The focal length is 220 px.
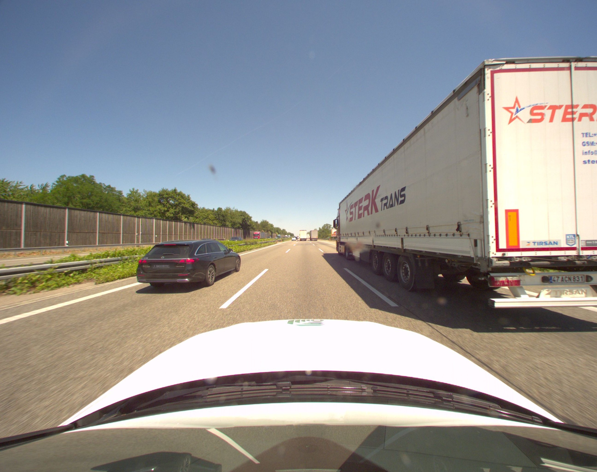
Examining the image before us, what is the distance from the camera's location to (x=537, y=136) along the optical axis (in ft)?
8.34

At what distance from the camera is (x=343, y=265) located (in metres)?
11.5

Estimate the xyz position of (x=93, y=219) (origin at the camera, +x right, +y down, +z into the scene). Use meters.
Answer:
(-28.35, -2.04, 30.24)

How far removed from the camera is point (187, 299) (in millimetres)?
5586

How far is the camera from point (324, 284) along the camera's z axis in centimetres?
705

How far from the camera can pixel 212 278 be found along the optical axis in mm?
7427

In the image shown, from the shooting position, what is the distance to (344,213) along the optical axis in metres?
14.9

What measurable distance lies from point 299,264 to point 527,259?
10.4 meters

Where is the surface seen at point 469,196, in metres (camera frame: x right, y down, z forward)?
(2.65, -0.59, 3.54)

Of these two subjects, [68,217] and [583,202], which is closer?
[583,202]

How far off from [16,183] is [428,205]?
68149mm

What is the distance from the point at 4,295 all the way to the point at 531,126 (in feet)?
38.8

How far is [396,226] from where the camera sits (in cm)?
648

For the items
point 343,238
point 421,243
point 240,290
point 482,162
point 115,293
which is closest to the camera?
point 482,162

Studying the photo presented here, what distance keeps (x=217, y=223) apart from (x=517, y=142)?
76.2 m

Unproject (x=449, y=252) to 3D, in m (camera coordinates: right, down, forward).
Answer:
(2.75, 0.33, 4.18)

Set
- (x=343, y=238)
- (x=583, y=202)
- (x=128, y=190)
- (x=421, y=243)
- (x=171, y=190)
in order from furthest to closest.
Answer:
1. (x=171, y=190)
2. (x=128, y=190)
3. (x=343, y=238)
4. (x=421, y=243)
5. (x=583, y=202)

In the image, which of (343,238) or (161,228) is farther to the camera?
(161,228)

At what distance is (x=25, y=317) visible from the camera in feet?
14.8

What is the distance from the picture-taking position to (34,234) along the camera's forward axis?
77.6 feet

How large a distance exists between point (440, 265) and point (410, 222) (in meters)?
1.44

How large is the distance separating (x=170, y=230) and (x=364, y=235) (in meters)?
47.1
